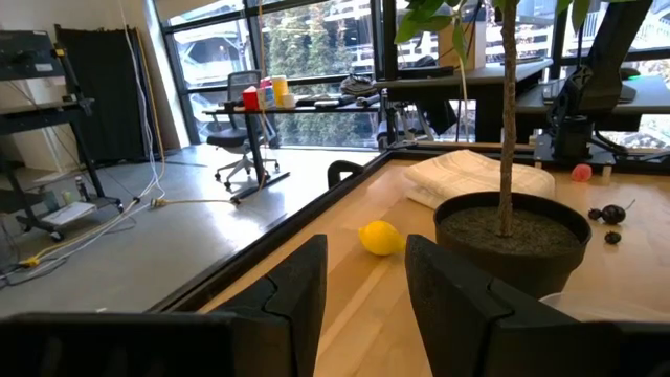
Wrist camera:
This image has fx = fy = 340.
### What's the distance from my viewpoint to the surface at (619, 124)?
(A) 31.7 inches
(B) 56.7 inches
(A) 31.7 inches

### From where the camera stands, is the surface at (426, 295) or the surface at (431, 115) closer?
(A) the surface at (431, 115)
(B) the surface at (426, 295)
(B) the surface at (426, 295)

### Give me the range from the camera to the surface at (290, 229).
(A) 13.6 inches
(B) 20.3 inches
(B) 20.3 inches

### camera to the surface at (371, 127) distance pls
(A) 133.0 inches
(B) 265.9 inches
(A) 133.0 inches

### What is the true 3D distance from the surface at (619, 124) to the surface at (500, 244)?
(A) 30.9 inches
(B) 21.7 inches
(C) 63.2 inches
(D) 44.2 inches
(A) 30.9 inches

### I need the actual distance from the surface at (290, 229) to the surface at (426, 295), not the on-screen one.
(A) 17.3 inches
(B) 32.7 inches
(A) 17.3 inches

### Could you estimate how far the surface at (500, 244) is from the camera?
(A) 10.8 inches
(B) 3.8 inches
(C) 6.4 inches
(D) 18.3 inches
(A) 10.8 inches

